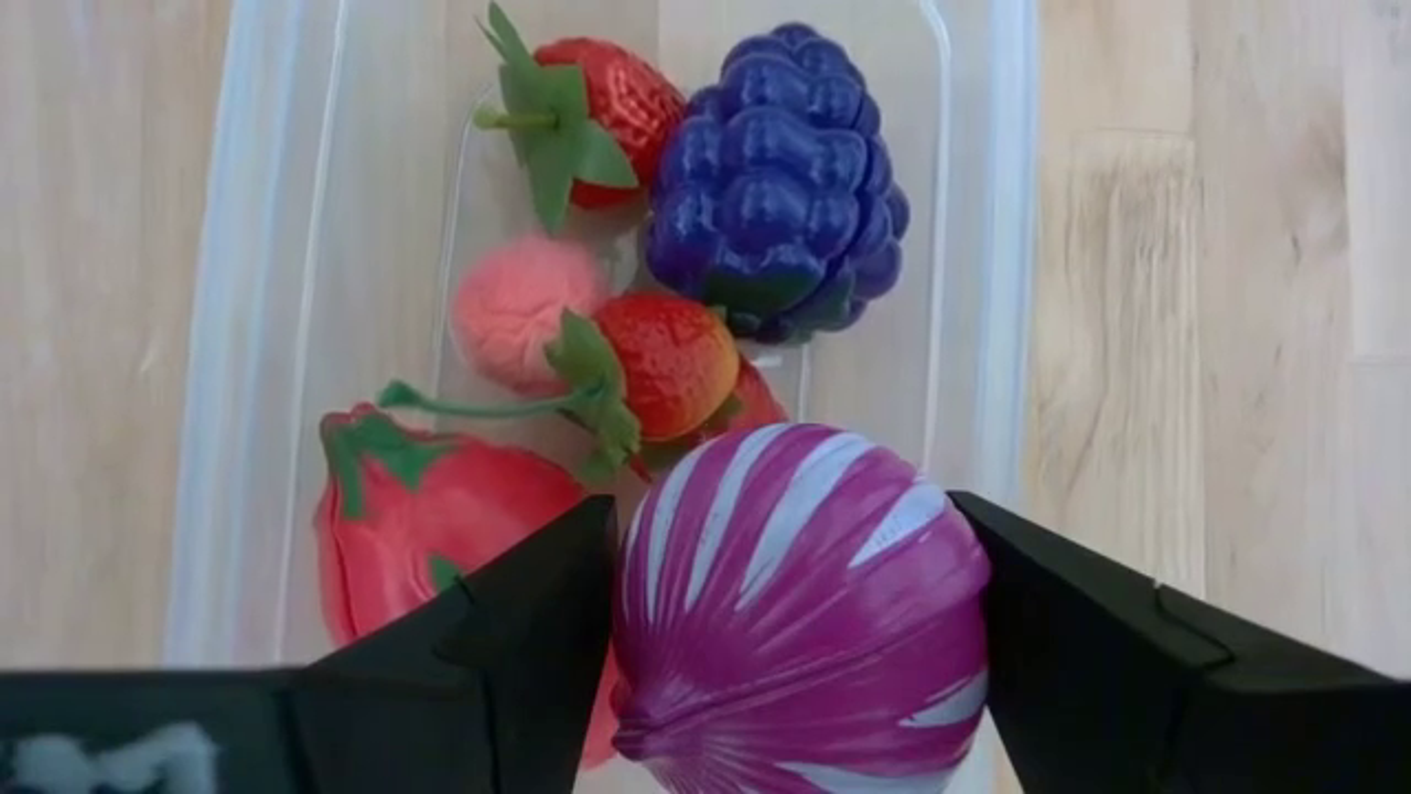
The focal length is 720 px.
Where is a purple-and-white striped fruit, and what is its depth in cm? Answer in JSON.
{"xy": [799, 596], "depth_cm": 7.7}
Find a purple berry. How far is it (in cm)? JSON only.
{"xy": [770, 188], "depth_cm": 11.6}
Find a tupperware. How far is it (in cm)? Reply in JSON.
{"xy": [261, 331], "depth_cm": 14.5}
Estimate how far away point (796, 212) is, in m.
0.116
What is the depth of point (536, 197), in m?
0.139
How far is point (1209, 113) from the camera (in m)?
0.188
